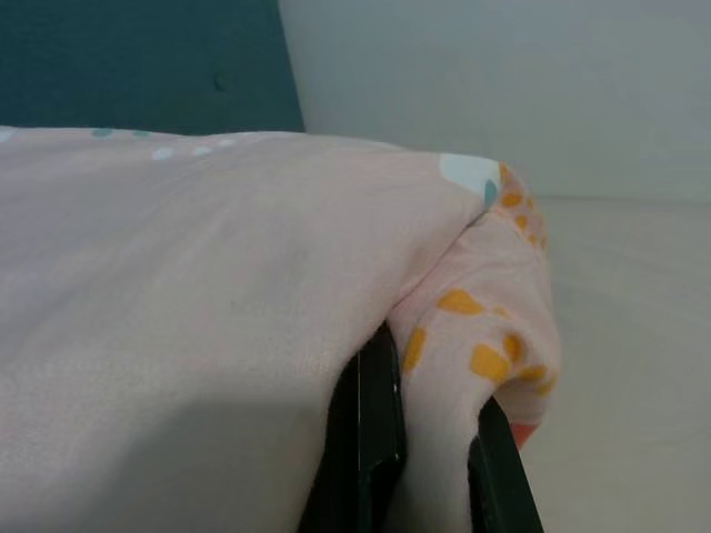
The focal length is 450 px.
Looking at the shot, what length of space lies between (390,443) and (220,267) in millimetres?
44

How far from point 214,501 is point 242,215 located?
57 mm

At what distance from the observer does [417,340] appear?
75 mm

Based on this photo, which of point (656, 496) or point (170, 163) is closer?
point (170, 163)

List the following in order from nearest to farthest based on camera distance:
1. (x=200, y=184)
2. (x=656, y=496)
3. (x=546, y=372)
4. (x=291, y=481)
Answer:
1. (x=291, y=481)
2. (x=546, y=372)
3. (x=200, y=184)
4. (x=656, y=496)

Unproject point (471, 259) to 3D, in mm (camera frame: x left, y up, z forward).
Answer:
(-25, 0, 98)

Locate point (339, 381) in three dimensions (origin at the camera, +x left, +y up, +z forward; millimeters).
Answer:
(3, -18, 69)

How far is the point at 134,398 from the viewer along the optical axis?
0.07 meters

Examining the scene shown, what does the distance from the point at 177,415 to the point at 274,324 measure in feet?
0.06

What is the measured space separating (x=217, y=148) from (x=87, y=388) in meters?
0.10

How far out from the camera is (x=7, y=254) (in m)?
0.10

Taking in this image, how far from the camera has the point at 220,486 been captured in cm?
6.2

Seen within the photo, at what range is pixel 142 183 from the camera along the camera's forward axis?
133mm

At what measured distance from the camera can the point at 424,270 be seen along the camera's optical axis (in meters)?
0.09

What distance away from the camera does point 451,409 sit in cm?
6.6

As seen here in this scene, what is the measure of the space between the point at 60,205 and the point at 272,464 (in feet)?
0.33

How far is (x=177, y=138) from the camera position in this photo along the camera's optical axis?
0.541 feet

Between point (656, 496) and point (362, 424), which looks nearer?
point (362, 424)

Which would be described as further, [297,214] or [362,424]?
[297,214]

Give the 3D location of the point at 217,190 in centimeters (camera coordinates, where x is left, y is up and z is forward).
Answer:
(3.5, 1.8, 11.4)

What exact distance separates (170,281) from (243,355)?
0.94 inches

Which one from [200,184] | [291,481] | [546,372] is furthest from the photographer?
[200,184]

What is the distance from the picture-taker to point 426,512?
6.2 cm
